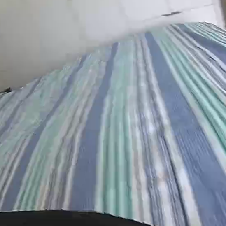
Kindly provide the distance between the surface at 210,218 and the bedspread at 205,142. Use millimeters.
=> Approx. 155 mm.
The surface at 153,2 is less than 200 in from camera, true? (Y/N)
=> Y.
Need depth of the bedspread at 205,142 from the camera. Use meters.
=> Approx. 0.393 m.
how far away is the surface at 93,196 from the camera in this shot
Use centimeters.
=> Approx. 39.9 cm.
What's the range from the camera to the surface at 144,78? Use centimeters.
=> Approx. 78.7 cm.
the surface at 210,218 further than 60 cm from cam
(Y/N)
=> N.
